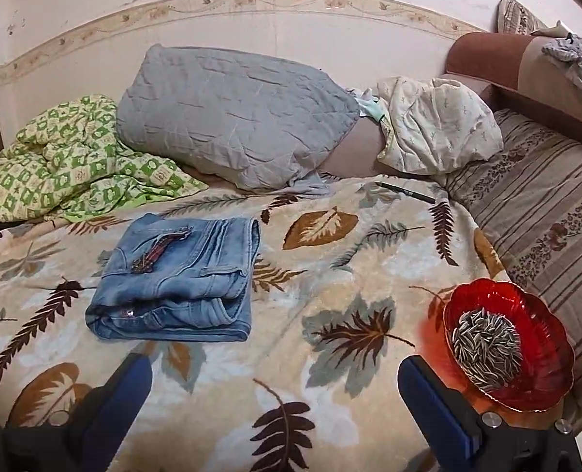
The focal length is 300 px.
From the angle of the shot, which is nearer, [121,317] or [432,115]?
[121,317]

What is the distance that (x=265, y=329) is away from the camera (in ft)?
1.097

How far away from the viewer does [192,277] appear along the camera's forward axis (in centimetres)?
31.7

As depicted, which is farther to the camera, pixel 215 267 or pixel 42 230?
pixel 42 230

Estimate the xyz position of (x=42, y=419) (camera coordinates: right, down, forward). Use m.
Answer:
(-0.269, 0.192, 0.189)

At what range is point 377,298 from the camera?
15.33 inches

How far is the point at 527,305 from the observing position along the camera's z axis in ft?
1.052

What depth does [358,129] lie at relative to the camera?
75.1 cm

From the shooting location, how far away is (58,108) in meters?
0.644

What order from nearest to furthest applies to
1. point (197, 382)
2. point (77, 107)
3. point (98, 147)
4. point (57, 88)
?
point (197, 382) < point (98, 147) < point (77, 107) < point (57, 88)

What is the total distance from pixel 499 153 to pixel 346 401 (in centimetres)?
67.1

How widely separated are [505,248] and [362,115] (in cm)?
50.6

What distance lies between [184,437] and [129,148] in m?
0.702

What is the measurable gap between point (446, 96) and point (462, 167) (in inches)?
7.55

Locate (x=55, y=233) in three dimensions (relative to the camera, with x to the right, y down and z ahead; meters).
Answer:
(-0.492, -0.021, 0.484)

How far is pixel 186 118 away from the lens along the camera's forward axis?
2.041 feet

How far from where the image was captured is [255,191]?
64.7 cm

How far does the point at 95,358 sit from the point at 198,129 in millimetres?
515

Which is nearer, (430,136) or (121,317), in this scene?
(121,317)

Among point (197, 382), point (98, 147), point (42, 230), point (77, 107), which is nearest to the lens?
point (197, 382)

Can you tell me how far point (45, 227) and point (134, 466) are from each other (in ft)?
1.848

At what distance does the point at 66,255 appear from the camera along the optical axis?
43.6cm

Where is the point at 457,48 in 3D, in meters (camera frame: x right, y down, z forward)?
(0.612, -0.702, 0.802)
